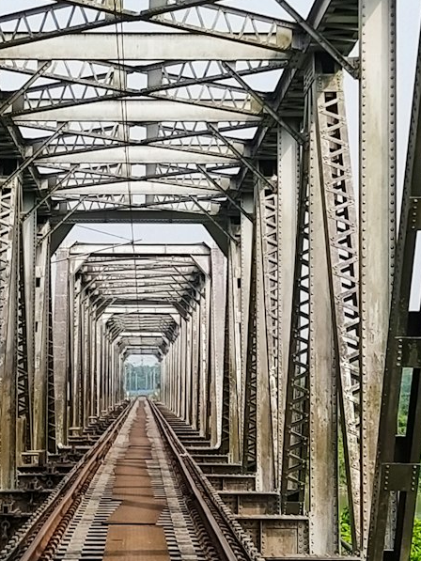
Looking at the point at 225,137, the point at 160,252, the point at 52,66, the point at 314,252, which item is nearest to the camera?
the point at 314,252

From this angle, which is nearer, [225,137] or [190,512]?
[190,512]

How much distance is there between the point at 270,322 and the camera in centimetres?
2114

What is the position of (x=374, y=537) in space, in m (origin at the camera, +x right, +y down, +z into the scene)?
(1.26, 1.98, 9.81)

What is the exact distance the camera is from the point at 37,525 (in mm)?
12204

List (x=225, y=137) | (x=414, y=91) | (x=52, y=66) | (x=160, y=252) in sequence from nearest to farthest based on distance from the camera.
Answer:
(x=414, y=91) → (x=52, y=66) → (x=225, y=137) → (x=160, y=252)

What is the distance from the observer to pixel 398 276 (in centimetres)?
914

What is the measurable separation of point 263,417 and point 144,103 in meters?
5.54

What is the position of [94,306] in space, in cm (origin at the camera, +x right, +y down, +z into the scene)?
(-529, 120, 5702)

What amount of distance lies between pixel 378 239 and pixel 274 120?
8210mm

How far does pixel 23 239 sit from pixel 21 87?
25.9 ft

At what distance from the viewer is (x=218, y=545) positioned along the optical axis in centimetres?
1108

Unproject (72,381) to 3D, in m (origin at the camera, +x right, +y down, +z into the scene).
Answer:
(-4.48, 3.27, 40.69)

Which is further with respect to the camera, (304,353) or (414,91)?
(304,353)

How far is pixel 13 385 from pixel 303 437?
684 centimetres

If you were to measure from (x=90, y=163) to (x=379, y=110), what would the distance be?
14.1 m

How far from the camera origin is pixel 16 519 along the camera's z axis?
1424cm

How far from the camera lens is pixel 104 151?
80.0ft

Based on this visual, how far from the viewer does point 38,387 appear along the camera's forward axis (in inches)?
1088

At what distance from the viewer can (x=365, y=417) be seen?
11.3m

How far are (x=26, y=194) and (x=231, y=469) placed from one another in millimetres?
7306

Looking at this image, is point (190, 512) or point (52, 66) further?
point (52, 66)

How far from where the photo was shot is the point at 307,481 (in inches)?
590
